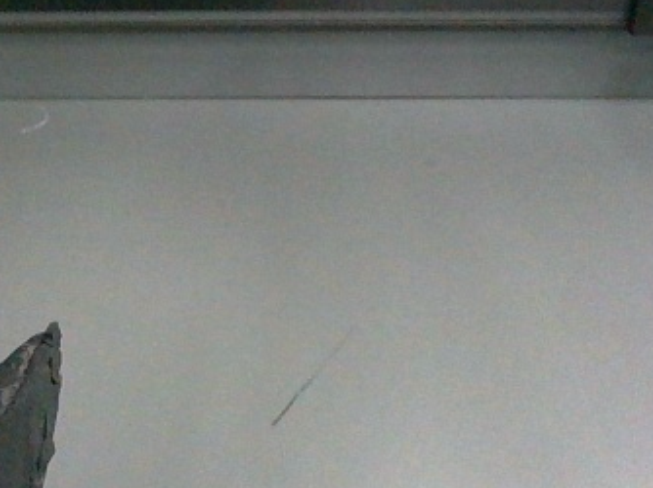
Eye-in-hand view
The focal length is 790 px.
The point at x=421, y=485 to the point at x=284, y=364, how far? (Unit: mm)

Just about 213 mm.

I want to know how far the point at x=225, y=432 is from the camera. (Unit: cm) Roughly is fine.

I'd say 83 cm.

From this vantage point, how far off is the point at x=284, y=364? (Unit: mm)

The camera is 914 mm from the point at x=284, y=364.

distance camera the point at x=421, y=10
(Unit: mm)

1312 mm.

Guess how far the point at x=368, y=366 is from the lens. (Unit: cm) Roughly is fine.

Around 91 cm.

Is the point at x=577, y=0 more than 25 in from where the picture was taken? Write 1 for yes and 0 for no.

1

